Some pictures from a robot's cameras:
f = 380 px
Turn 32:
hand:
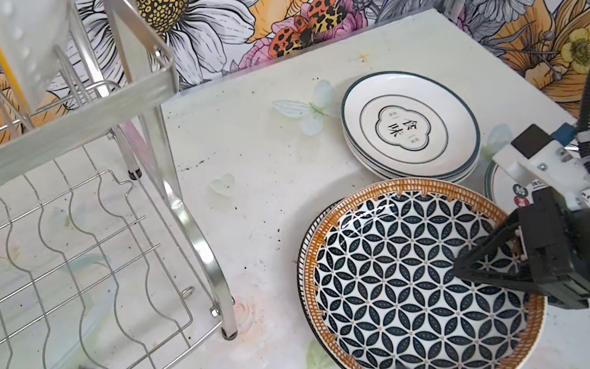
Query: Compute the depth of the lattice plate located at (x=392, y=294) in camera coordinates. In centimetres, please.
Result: 41.1
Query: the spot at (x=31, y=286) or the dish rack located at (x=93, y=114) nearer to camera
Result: dish rack located at (x=93, y=114)
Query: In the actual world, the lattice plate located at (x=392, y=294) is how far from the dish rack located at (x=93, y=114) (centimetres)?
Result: 36.4
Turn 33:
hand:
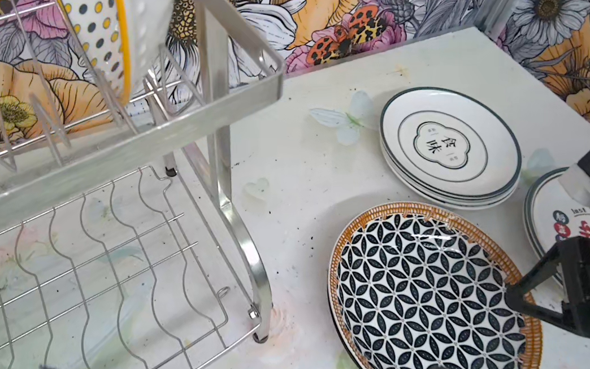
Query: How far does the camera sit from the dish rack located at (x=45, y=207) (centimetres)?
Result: 9.5
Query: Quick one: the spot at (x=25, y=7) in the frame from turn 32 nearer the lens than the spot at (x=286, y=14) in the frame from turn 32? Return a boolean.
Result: True
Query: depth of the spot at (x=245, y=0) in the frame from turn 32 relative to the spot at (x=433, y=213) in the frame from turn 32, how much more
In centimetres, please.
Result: 11.2
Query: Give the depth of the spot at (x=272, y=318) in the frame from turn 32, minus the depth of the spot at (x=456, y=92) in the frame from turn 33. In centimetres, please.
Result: -18.4
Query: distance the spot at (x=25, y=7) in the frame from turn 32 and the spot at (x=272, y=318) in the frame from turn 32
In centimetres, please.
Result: 35.7
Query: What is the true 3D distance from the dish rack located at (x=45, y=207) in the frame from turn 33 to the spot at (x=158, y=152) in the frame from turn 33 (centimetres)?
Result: 3.3
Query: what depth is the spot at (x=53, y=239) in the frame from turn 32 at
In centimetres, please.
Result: 42.0
